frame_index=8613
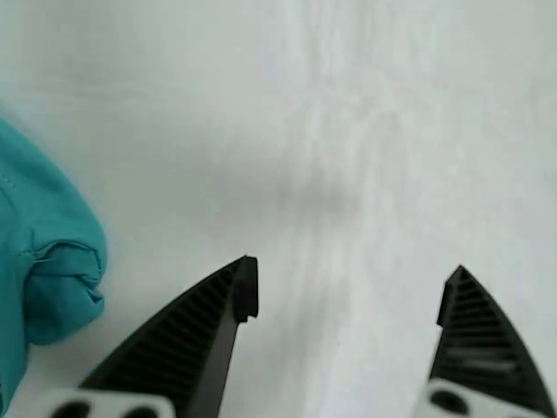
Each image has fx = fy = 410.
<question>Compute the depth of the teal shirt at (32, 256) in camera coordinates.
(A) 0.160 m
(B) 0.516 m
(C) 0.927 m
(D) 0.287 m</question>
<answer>A</answer>
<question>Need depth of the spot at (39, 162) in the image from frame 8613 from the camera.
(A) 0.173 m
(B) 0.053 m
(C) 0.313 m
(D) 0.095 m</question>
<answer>A</answer>
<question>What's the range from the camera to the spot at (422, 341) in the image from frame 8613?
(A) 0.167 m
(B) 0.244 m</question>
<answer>A</answer>
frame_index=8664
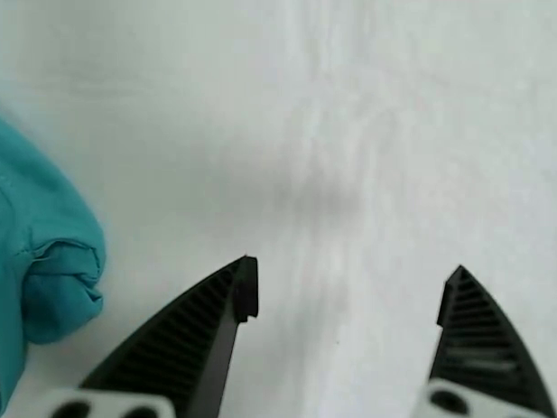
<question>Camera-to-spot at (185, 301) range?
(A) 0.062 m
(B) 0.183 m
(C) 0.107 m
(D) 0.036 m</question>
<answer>C</answer>
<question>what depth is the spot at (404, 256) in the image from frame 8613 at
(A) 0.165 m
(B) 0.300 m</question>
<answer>A</answer>
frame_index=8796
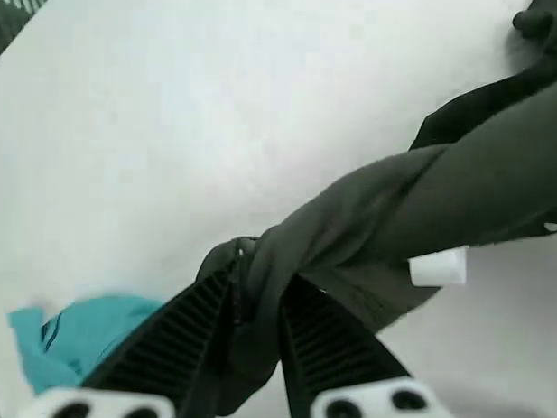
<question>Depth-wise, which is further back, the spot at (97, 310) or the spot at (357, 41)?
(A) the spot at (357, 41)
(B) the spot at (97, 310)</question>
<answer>B</answer>
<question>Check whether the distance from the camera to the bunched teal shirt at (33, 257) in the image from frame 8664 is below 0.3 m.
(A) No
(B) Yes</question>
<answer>B</answer>
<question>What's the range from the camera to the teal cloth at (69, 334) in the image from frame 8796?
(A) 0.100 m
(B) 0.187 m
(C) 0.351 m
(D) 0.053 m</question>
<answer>C</answer>
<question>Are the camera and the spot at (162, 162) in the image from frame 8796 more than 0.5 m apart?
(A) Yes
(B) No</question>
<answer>B</answer>
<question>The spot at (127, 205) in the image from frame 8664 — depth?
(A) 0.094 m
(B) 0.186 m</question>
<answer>B</answer>
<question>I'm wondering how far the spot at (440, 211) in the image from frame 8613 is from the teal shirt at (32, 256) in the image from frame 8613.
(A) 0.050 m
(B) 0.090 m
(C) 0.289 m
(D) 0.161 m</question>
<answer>D</answer>
